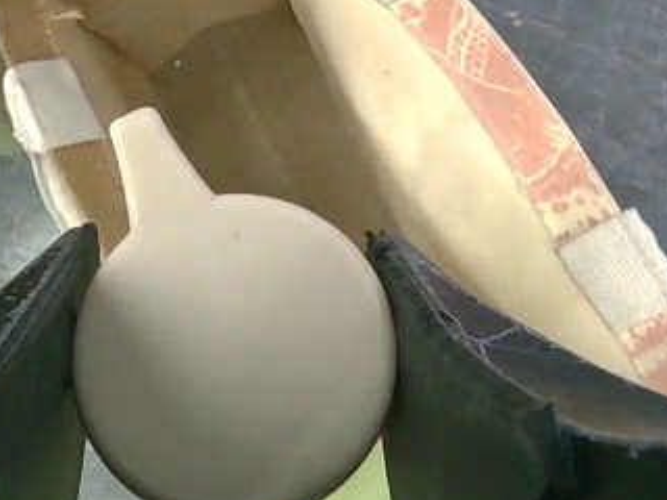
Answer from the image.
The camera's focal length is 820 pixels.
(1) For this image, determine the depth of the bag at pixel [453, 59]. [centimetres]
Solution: 33.5 cm
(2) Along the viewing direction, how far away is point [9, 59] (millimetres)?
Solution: 306 mm
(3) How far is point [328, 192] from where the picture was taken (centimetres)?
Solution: 55.4 cm
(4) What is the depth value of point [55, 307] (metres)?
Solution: 0.106 m
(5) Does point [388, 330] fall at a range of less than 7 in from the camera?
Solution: Yes
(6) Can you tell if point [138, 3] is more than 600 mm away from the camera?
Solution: No
